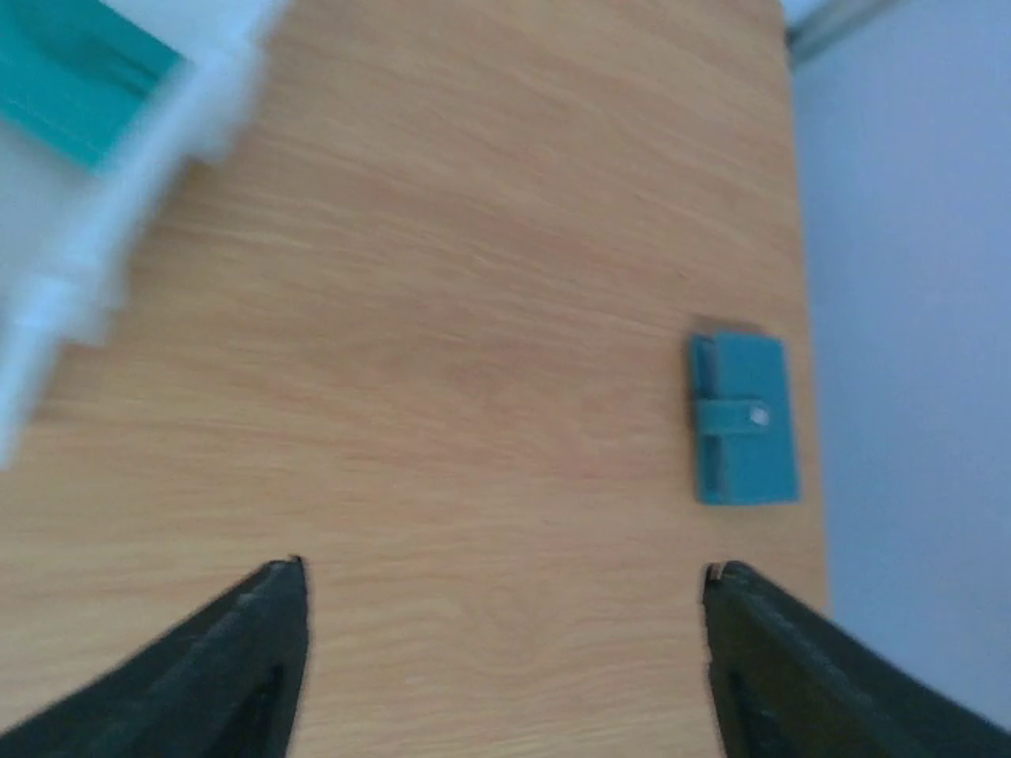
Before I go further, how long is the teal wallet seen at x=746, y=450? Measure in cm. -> about 10.4 cm
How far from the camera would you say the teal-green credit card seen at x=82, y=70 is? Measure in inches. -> about 9.2 in
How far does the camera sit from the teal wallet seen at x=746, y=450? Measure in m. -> about 0.370 m
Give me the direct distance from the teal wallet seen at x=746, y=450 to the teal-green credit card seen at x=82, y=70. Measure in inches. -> about 14.6 in
